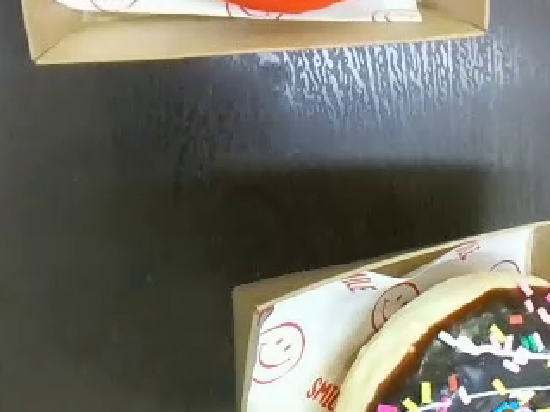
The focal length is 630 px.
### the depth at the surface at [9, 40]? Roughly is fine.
Around 20 cm.

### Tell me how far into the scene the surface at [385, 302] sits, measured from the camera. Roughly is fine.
The camera is 16 cm from the surface at [385, 302].

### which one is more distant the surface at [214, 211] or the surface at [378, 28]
The surface at [214, 211], it's more distant.

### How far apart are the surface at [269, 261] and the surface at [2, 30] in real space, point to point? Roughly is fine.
roughly 13 cm

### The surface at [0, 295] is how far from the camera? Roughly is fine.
That's 22 cm.

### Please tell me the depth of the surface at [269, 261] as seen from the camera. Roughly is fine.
23 cm, roughly.

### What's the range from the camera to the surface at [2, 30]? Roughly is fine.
Its depth is about 20 cm.

